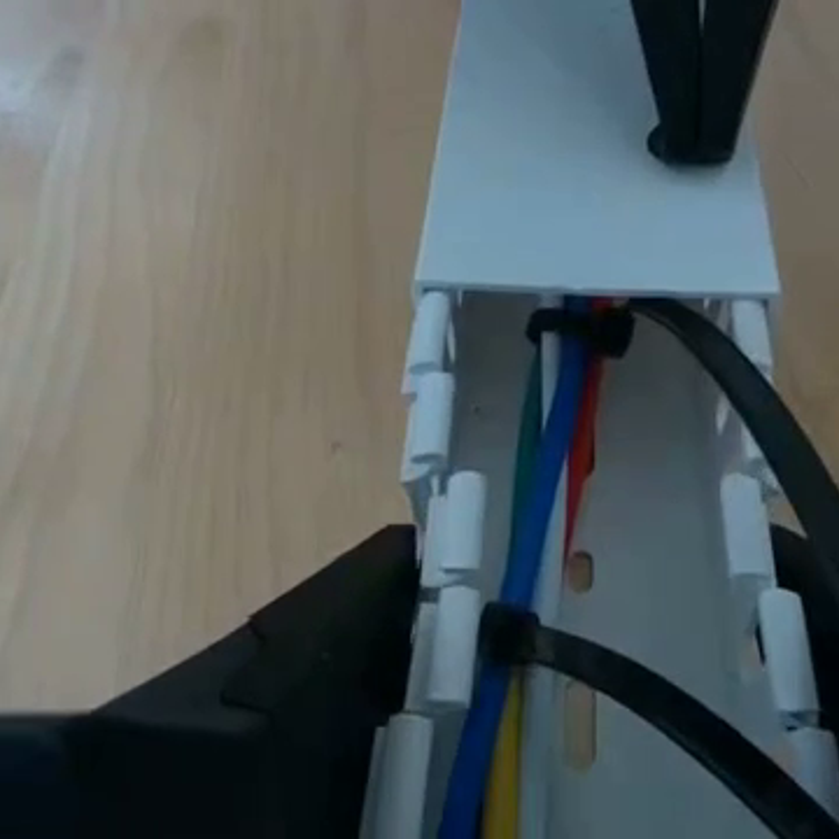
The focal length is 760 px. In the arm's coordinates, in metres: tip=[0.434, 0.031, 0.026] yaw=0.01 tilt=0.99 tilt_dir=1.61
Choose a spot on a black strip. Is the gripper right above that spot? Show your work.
Black strip: at (520, 642)
Spot straight below the gripper: (591, 618)
Offset right in the picture: about -0.010 m
Offset up in the picture: about -0.014 m
Picture right, in the arm's axes = (cos(yaw), sin(yaw)) = (cos(0.01), sin(0.01)) = (1.000, 0.010)
Picture up, in the arm's axes = (-sin(yaw), cos(yaw)) = (-0.010, 1.000)
Move = offset right * picture right + offset up * picture up = -0.010 * (1.000, 0.010) + (-0.014) * (-0.010, 1.000) = (-0.010, -0.014) m
New position = tip + move = (0.434, 0.031) + (-0.010, -0.014) = (0.424, 0.017) m
Distance to move = sqrt((-0.010)^2 + (-0.014)^2) = 0.017 m
Lined up (within 0.02 m)? 0.017 < 0.02, so yes
